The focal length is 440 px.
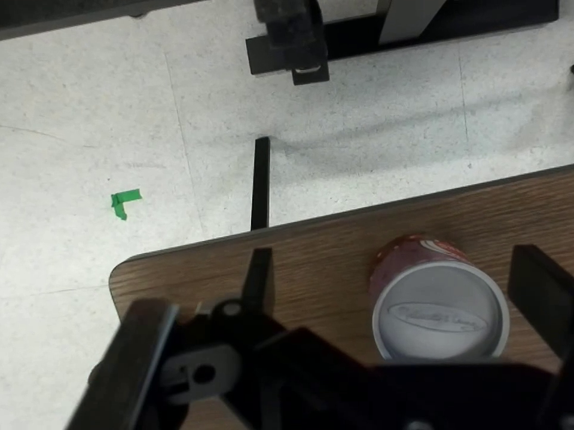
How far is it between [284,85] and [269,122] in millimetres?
92

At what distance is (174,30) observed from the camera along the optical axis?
1.03 m

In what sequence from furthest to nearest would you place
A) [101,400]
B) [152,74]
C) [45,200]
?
[45,200]
[152,74]
[101,400]

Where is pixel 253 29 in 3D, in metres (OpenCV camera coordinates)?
(-0.075, -0.423, 1.007)

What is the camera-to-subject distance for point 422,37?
907 mm

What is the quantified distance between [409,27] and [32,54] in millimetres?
878

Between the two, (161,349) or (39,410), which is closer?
(161,349)

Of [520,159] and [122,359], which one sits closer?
[122,359]

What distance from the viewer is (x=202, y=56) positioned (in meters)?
1.04

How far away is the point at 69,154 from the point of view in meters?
1.14

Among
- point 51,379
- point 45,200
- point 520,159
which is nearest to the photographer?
point 520,159

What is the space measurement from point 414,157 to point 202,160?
0.51 meters

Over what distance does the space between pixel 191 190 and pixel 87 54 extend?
1.299 feet

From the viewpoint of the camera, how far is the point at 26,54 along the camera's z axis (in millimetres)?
1091

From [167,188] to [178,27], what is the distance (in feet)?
1.25

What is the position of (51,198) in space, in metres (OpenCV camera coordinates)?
(-0.599, -0.042, 1.168)

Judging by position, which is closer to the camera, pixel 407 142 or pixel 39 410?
pixel 407 142

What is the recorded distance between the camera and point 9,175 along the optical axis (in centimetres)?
116.7

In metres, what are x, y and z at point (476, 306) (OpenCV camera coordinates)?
(0.088, 0.043, 0.199)

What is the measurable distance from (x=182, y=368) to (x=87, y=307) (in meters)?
1.23

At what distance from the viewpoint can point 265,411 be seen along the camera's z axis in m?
0.10

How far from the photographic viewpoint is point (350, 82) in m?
1.00

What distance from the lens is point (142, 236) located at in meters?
1.15
